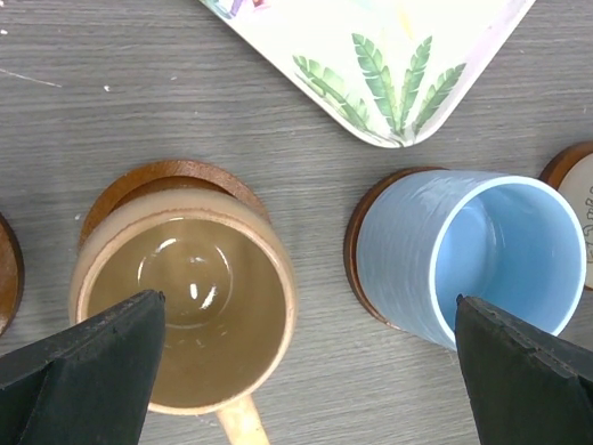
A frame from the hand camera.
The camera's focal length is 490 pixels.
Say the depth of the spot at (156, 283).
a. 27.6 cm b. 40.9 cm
a
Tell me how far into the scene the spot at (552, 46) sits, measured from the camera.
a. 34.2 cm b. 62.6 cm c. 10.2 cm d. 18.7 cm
a
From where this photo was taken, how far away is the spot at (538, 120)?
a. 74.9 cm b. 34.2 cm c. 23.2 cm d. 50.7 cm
b
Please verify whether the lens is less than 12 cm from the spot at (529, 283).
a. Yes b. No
b
